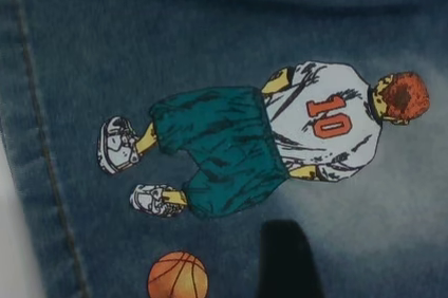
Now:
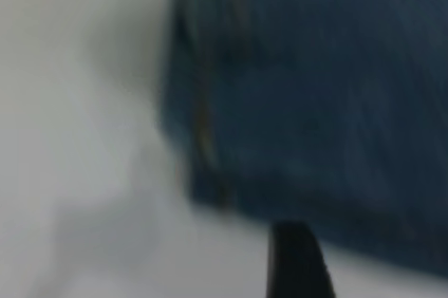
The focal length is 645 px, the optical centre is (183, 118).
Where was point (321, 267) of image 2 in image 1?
on the gripper
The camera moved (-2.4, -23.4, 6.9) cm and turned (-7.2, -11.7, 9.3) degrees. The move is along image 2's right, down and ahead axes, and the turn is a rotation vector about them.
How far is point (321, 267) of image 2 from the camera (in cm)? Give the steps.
In image 1: it moves with the camera, so can't triangulate
Estimated depth ≈ 10.5 cm
